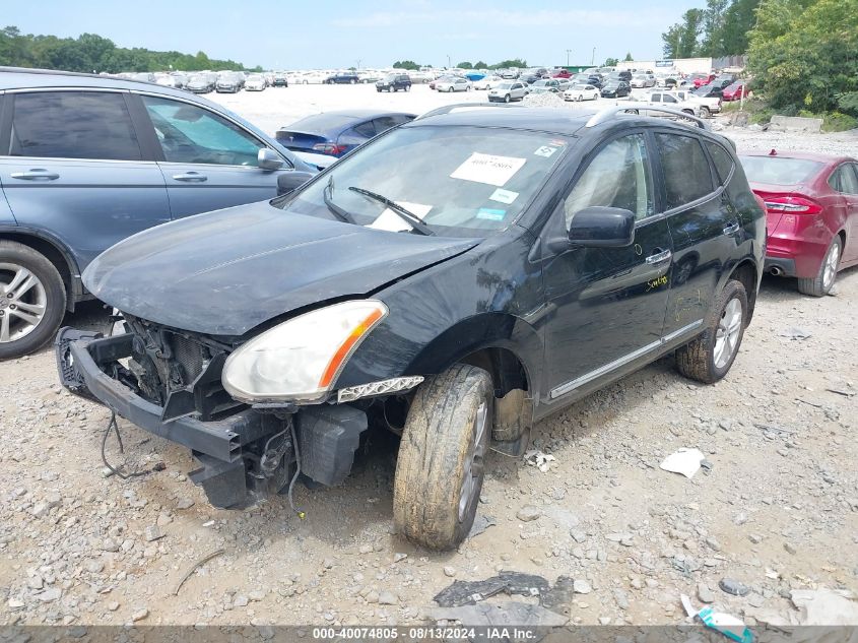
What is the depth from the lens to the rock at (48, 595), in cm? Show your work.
Edge pixels: (37, 599), (61, 589)
Real size across the line of sight ≈ 9.6 cm
Size in pixels = √((61 - 37)² + (599 - 589)²) = 26 px
Focal length ≈ 750 px
Distance from the camera = focal length × real size / size in pixels = 750 × 9.6 / 26 = 276.9 cm
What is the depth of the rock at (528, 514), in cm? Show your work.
Edge pixels: (516, 516), (540, 511)
Real size across the line of sight ≈ 11.7 cm
Size in pixels = √((540 - 516)² + (516 - 511)²) = 25 px
Distance from the camera = focal length × real size / size in pixels = 750 × 11.7 / 25 = 351.0 cm
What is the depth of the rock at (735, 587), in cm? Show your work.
Edge pixels: (718, 582), (748, 593)
Real size across the line of sight ≈ 12.7 cm
Size in pixels = √((748 - 718)² + (593 - 582)²) = 32 px
Distance from the camera = focal length × real size / size in pixels = 750 × 12.7 / 32 = 297.7 cm
